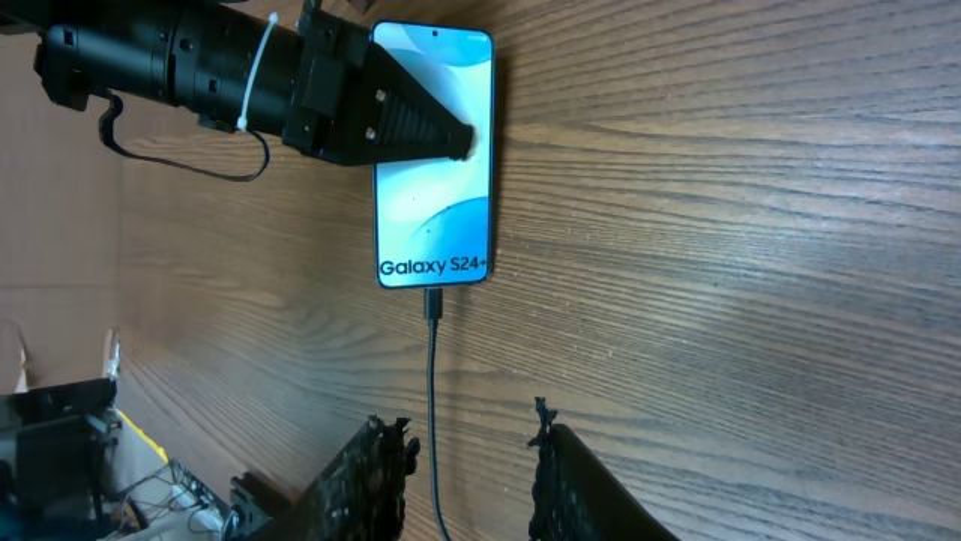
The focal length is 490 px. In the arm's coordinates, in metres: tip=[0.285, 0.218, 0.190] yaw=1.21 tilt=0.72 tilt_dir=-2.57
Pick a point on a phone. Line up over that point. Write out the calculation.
Phone: pixel (431, 193)
Where the gripper would land: (695, 326)
Offset right in the image: about -0.145 m
Offset up in the image: about 0.077 m
Image right, in the arm's axes = (cos(yaw), sin(yaw)) = (cos(1.21), sin(1.21)) = (0.353, 0.936)
Image up, in the arm's axes = (-sin(yaw), cos(yaw)) = (-0.936, 0.353)
Move = offset right * image right + offset up * image up = -0.145 * (0.353, 0.936) + 0.077 * (-0.936, 0.353) = (-0.123, -0.109) m
New position = tip + move = (0.285, 0.218) + (-0.123, -0.109) = (0.162, 0.109) m
Distance to move = sqrt((-0.123)^2 + (-0.109)^2) = 0.164 m
Lined up already (within 0.02 m)? 0.164 >= 0.02, so no
